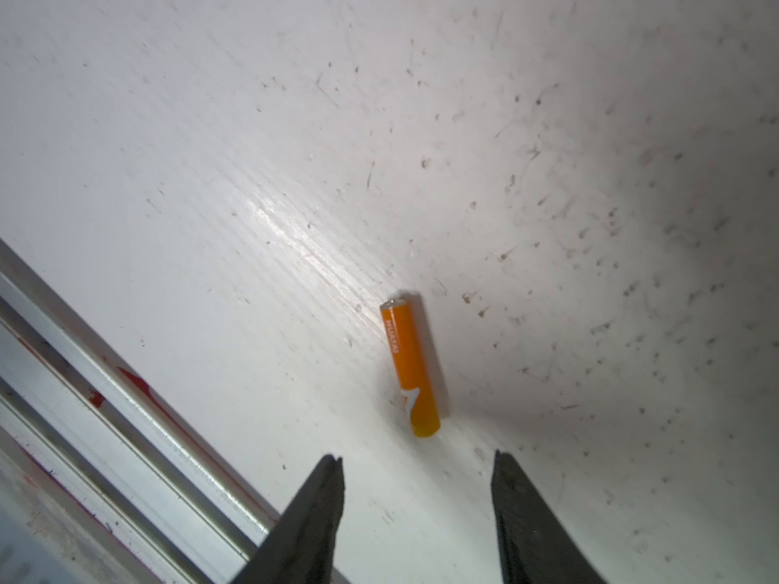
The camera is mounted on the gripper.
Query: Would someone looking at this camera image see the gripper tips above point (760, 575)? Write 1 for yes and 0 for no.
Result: 1
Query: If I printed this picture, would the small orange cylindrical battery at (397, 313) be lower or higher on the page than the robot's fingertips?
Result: higher
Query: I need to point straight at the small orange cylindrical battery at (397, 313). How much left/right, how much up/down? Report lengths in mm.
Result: 5 millimetres to the left, then 29 millimetres up
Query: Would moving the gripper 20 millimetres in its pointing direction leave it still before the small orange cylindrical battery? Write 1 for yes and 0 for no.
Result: 1
